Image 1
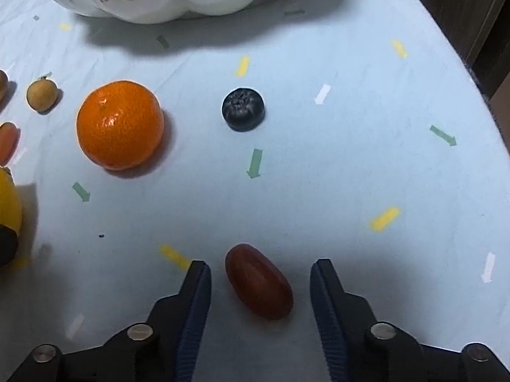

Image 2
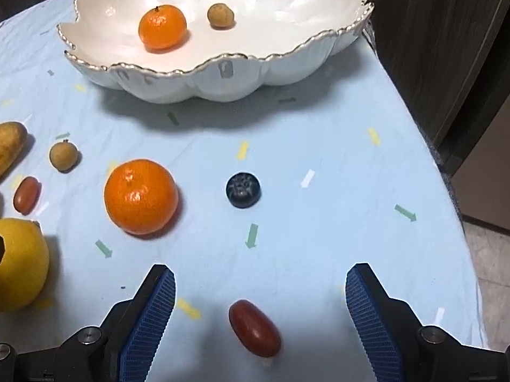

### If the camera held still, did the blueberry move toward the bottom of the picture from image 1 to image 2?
yes

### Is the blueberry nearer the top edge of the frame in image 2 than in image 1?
no

